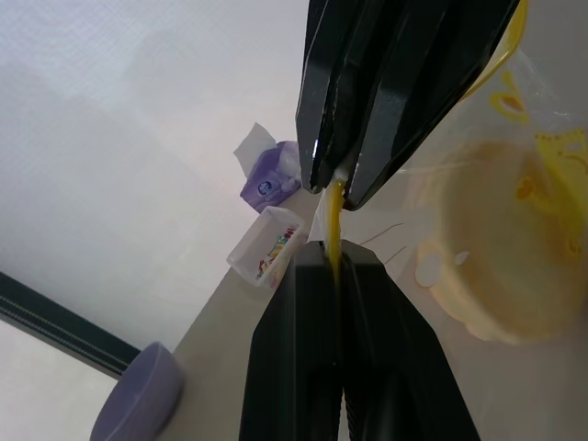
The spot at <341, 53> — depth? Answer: From where the picture was taken, the spot at <341, 53> is about 6.7 cm away.
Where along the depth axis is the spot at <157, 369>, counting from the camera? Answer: The camera depth at the spot at <157, 369> is 46.5 cm.
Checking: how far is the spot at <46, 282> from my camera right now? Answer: The camera sees the spot at <46, 282> at a depth of 76.7 cm.
